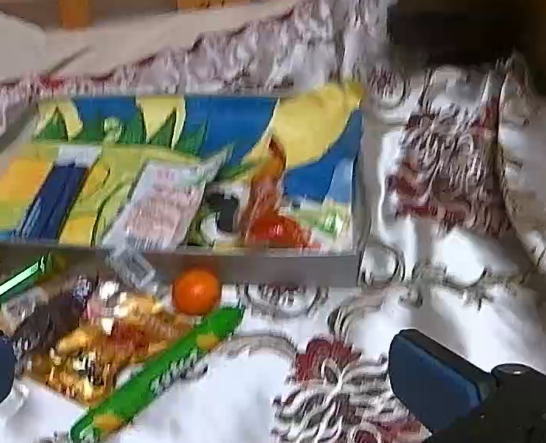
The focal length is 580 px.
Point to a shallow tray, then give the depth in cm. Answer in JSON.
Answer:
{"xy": [273, 267], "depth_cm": 40.4}

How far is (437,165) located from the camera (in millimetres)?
508

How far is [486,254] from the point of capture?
40.6cm

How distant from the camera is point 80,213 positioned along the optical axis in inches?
19.39

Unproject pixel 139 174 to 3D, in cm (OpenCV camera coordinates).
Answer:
(-12.3, -4.3, 52.6)

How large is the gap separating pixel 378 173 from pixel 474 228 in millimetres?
109

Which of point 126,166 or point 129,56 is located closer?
point 126,166

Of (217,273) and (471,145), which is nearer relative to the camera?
(217,273)

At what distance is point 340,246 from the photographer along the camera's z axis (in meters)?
0.441

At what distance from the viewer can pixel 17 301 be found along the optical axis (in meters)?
0.370

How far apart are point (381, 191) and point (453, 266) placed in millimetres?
113

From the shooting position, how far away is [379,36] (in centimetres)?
65.6

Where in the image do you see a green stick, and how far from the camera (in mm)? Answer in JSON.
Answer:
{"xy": [157, 378], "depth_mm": 327}

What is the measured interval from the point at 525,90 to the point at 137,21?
2.060ft

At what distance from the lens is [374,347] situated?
340 millimetres

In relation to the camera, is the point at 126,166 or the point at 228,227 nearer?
the point at 228,227

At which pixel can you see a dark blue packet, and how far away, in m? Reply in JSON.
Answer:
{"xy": [53, 196], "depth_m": 0.501}

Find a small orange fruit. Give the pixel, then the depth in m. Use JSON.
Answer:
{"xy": [197, 289], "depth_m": 0.390}

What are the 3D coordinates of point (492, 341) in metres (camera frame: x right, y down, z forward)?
(0.135, 0.073, 0.331)

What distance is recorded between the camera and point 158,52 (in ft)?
2.580

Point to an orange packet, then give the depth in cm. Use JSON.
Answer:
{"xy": [273, 223], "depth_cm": 40.6}

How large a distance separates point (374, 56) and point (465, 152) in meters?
0.219

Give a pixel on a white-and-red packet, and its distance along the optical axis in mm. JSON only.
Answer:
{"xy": [164, 213], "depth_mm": 476}
